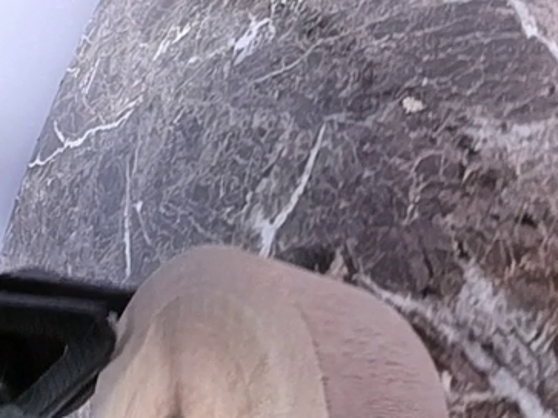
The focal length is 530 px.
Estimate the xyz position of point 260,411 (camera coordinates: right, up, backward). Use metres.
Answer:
(-0.004, -0.044, -0.109)

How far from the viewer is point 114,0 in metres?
0.528

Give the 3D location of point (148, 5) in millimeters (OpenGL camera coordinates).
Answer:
(-113, 177, -424)

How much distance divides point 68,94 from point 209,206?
0.373 m

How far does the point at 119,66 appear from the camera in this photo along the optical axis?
0.420 metres

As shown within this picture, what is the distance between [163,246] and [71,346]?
108mm

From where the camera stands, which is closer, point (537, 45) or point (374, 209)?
point (537, 45)

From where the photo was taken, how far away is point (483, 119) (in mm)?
147

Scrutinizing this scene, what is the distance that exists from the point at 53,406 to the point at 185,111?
18.4cm

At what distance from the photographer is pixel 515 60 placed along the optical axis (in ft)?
0.474

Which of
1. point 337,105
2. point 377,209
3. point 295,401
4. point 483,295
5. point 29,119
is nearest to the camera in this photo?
point 295,401

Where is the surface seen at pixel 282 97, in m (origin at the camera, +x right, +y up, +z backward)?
(0.001, 0.048, -0.225)

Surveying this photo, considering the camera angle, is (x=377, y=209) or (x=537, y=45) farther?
(x=377, y=209)

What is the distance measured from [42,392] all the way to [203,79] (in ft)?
0.634

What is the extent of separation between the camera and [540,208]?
0.410ft

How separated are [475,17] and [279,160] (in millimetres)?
95

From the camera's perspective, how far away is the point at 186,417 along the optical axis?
0.417 ft

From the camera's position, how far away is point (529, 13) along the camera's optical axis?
0.476ft

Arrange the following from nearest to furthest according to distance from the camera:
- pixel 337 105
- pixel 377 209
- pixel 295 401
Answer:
pixel 295 401 → pixel 377 209 → pixel 337 105

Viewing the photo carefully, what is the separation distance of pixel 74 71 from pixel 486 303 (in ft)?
1.744

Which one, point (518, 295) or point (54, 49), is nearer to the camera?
point (518, 295)

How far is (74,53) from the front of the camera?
63.3 cm

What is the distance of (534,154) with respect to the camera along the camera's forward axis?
0.131m
